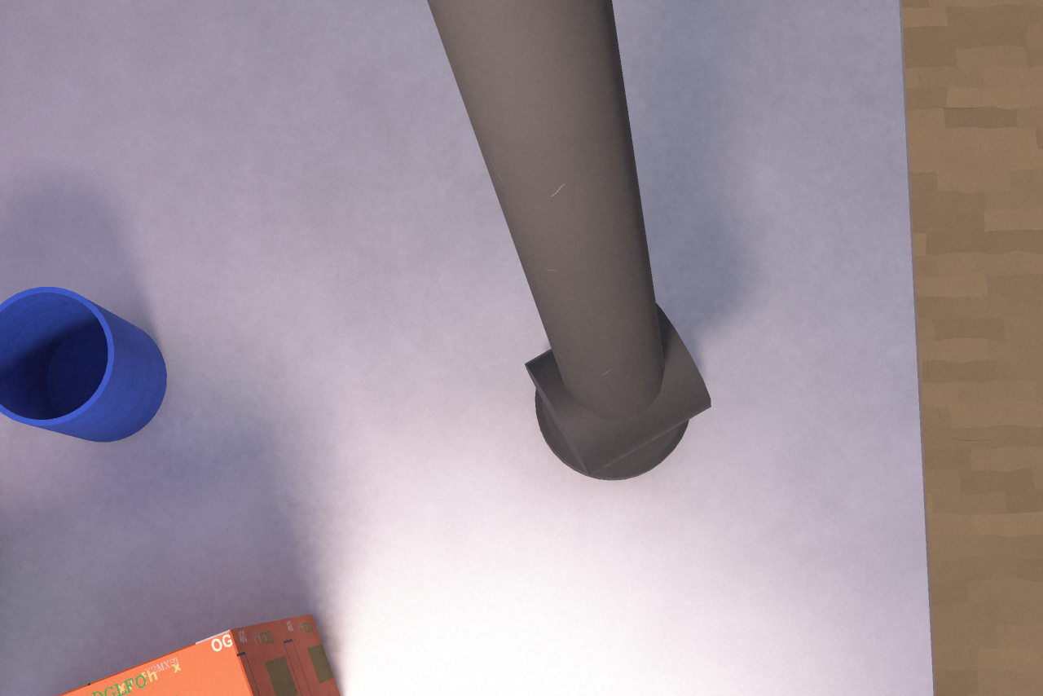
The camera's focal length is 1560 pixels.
The distance separating the surface at <697, 310> and the surface at <635, 372> is roughly 19.9 centimetres.
The distance from the surface at <232, 662> to the surface at <152, 477> is 24.9 centimetres.
Along the camera's viewing axis, the surface at <129, 350> is 80.7 centimetres out.
The camera is separated from the surface at <545, 411> by 83.8 centimetres.
